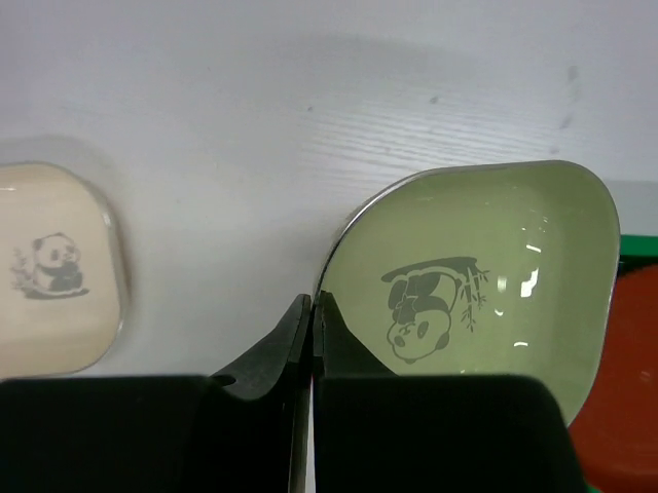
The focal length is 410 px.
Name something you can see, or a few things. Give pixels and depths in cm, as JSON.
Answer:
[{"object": "red-orange plate", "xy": [628, 411], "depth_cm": 29.6}, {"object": "sage green plate", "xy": [483, 297], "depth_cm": 18.2}]

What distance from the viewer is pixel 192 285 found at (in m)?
0.30

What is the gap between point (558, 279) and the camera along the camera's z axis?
19.5 cm

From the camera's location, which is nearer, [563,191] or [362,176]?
[563,191]

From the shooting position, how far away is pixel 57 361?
31.1 centimetres

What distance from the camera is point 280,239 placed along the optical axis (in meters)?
0.30

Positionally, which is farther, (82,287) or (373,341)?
(82,287)

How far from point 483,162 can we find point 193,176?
0.21 meters

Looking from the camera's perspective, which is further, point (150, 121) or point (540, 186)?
point (150, 121)

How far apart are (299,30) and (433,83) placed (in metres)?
0.10

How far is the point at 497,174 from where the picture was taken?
0.18 meters

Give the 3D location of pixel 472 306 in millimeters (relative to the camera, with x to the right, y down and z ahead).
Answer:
(63, 25, 181)

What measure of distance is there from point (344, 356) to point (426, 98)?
0.805 feet

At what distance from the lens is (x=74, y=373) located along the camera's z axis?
31.3 cm

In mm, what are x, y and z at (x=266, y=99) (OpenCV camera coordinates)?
(-45, -107, 287)

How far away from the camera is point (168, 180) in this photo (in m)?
0.29

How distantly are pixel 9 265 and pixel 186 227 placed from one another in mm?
139

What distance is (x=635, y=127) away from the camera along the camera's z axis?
285 mm
